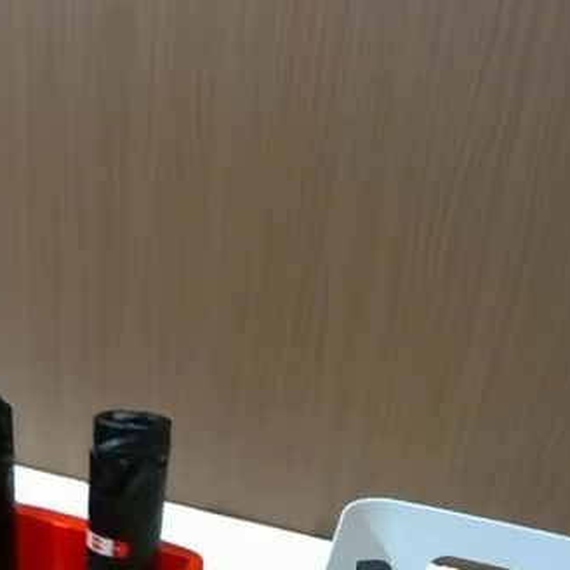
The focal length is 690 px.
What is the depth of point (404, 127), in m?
0.47
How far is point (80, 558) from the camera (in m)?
0.46
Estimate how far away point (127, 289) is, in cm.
57.9
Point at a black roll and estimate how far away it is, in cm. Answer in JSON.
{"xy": [131, 437], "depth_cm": 38.7}
